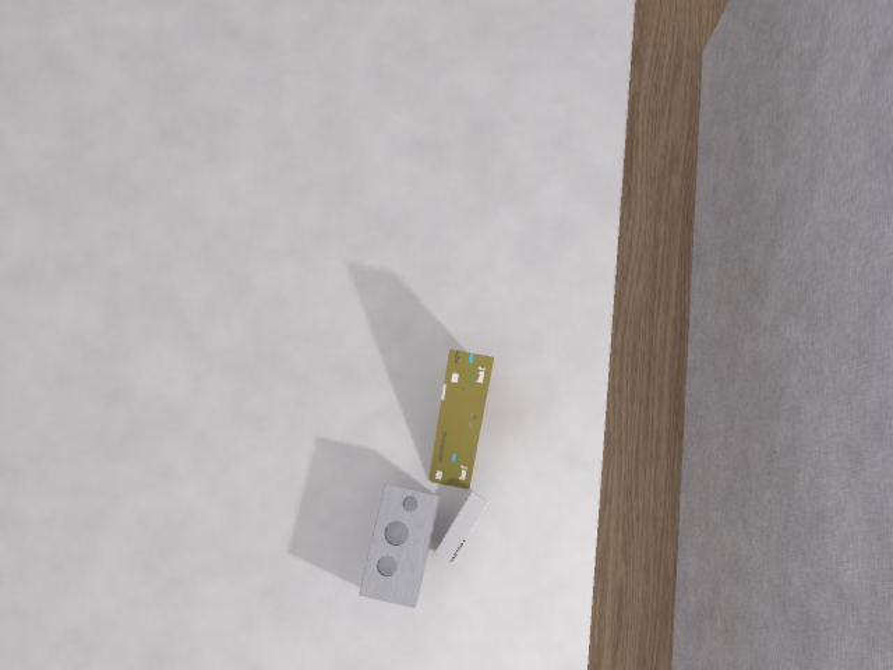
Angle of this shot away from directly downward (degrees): 13
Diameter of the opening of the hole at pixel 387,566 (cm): 2
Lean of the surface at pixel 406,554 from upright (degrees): 90
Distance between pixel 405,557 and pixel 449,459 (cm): 11
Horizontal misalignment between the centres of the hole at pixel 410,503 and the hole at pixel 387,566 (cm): 6
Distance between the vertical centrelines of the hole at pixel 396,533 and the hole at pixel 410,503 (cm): 3
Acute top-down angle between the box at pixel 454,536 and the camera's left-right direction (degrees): 58
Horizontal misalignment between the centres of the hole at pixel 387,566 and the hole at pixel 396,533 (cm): 3
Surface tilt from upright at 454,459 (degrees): 50
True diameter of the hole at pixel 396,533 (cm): 2
